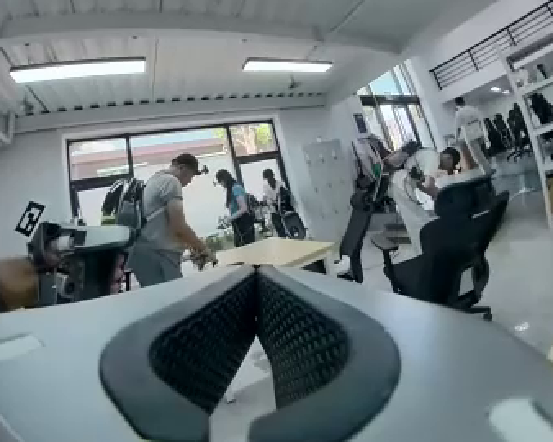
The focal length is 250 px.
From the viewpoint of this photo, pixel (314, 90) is 4.30 metres away.
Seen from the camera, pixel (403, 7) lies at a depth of 2.03 metres.
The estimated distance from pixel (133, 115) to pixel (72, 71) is 1.66 metres.
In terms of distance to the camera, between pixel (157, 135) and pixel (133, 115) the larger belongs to pixel (157, 135).
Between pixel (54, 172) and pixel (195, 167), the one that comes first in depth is pixel (195, 167).
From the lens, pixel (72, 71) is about 1.37 metres away.
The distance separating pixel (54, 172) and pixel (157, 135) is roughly 1.64 metres.
